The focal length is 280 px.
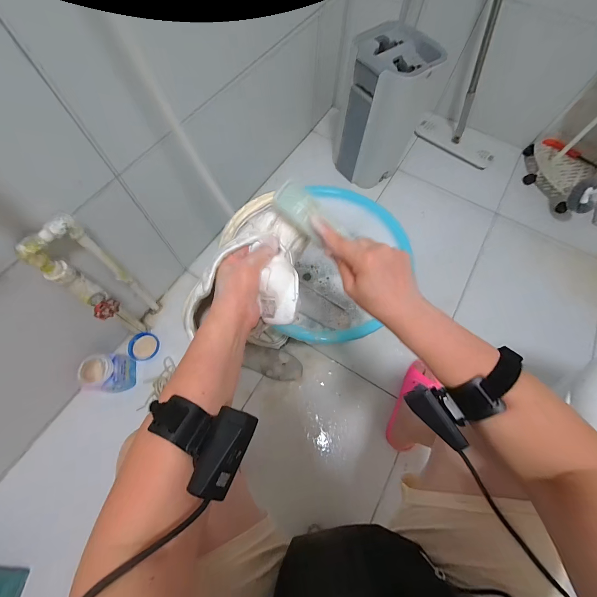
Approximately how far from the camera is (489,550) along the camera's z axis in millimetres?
307

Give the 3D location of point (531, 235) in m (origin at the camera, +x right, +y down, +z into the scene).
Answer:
(0.762, -0.205, 0.902)

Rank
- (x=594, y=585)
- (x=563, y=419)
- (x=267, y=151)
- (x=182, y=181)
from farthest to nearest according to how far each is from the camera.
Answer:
(x=267, y=151) → (x=182, y=181) → (x=563, y=419) → (x=594, y=585)

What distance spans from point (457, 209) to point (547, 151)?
36.3 cm

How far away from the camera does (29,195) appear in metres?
0.470

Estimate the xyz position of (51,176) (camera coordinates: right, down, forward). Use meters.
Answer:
(-0.450, -0.222, 0.503)

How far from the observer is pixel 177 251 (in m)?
0.757

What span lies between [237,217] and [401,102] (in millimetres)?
705

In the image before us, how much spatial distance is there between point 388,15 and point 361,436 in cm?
123.2

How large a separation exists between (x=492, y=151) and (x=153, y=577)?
1.396 m

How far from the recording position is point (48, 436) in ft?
2.257

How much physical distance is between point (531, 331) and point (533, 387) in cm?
82.7

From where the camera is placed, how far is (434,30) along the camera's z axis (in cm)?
91.2

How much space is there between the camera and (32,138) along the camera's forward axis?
466 millimetres

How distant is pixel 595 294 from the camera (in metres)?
0.863

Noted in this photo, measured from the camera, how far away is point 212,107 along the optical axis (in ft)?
2.316

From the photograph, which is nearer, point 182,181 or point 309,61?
point 182,181

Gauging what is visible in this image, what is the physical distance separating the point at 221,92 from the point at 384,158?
555 millimetres

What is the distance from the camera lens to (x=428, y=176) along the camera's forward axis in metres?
1.174

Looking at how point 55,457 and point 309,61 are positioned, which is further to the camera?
point 309,61

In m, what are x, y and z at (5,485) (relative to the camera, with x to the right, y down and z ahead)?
(-0.672, 0.429, 0.631)

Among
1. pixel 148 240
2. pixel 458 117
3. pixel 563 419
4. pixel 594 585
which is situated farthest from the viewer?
pixel 458 117

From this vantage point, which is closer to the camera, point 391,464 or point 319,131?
point 391,464
